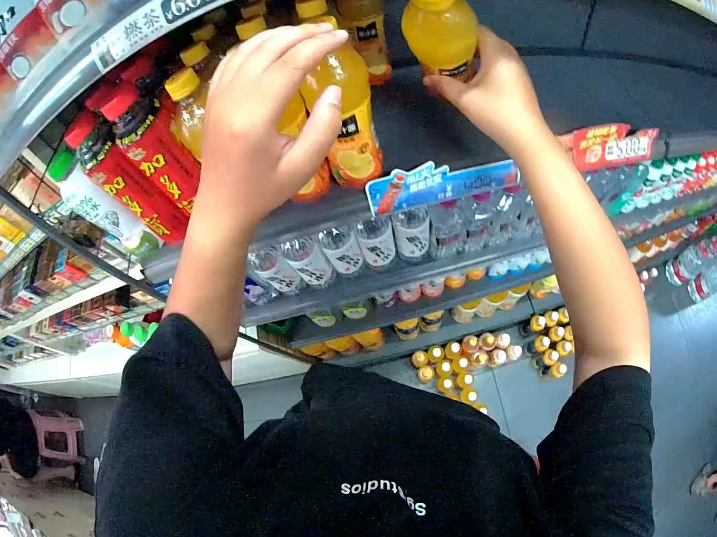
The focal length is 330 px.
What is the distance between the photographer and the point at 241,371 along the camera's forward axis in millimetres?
1046

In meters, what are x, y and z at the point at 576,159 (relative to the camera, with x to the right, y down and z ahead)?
(0.301, -0.153, 0.359)

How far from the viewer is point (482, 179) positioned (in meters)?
0.375

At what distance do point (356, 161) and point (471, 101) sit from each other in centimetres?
14.1

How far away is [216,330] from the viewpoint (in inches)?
10.70

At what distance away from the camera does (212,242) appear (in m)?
0.216

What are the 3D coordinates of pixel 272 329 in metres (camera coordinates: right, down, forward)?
(-0.251, 0.178, 0.910)

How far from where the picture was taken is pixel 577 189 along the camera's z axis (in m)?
0.223

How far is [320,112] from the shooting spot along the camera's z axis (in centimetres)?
17.2

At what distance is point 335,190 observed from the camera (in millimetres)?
385

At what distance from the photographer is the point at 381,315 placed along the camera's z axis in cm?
99.0

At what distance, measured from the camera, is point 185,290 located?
24.7cm

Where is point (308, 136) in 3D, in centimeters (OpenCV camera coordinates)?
(-3.0, -7.6, 17.4)
